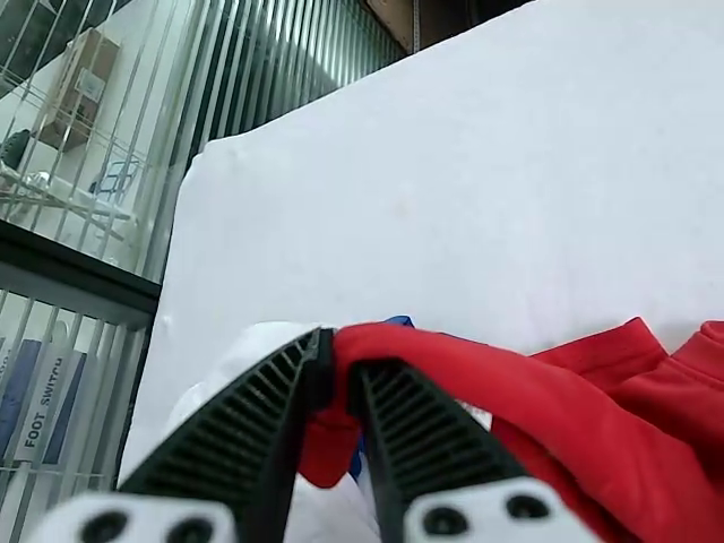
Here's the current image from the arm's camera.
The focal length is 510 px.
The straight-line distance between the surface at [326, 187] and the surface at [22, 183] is 36.3 cm.
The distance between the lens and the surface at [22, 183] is 57.3 cm.
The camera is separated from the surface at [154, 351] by 52.6 cm.
